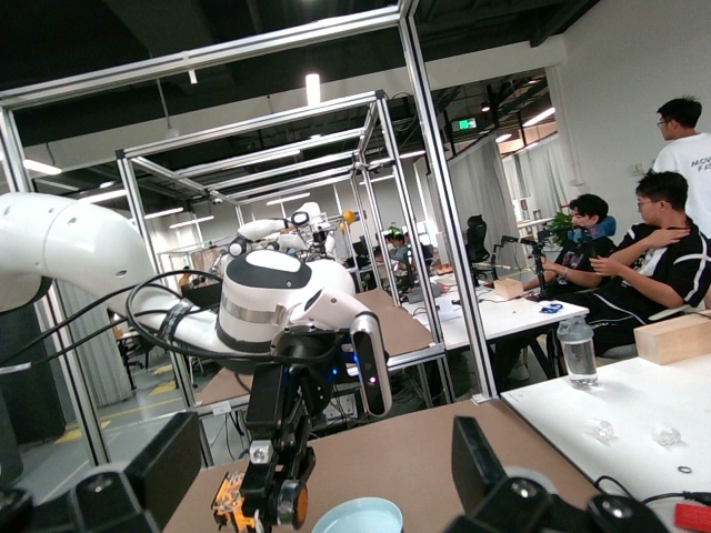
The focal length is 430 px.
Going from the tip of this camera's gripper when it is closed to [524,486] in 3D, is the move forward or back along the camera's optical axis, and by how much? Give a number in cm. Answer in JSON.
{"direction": "back", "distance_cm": 6.1}

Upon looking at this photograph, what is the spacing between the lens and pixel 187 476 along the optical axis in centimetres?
13.8

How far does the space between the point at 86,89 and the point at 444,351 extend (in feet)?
5.310

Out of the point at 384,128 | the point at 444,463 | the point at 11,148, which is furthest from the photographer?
the point at 384,128

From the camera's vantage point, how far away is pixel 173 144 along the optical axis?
183.3 centimetres

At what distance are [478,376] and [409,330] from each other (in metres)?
1.064

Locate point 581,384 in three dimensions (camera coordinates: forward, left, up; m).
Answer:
(1.235, -0.646, -0.337)

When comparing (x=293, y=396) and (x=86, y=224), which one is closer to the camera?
(x=293, y=396)

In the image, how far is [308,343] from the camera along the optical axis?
0.465 metres

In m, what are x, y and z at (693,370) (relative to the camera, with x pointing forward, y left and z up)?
(1.171, -0.923, -0.281)

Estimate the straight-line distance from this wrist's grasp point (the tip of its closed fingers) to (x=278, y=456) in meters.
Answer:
0.314

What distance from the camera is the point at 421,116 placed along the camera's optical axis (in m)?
1.235

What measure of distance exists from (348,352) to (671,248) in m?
2.339

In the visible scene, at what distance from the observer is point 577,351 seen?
47.44 inches

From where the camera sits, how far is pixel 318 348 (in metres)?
0.466

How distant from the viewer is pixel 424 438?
45.29 inches

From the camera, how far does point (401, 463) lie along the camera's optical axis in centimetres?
105.3

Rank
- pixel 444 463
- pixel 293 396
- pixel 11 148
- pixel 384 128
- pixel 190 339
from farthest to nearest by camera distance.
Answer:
1. pixel 384 128
2. pixel 11 148
3. pixel 444 463
4. pixel 190 339
5. pixel 293 396

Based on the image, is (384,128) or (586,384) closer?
(586,384)

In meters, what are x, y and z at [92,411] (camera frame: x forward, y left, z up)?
(1.180, 0.736, -0.397)

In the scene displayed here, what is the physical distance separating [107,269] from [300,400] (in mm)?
277

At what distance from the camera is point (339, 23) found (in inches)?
49.15

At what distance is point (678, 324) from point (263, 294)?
1.337 metres

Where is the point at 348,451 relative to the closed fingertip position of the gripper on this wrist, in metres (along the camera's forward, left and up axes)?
(1.016, 0.017, -0.445)

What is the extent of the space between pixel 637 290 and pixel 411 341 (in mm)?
1274

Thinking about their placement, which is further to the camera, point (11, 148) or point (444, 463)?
point (11, 148)

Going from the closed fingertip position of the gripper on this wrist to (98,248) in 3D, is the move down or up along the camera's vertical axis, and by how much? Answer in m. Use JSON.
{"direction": "up", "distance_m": 0.083}
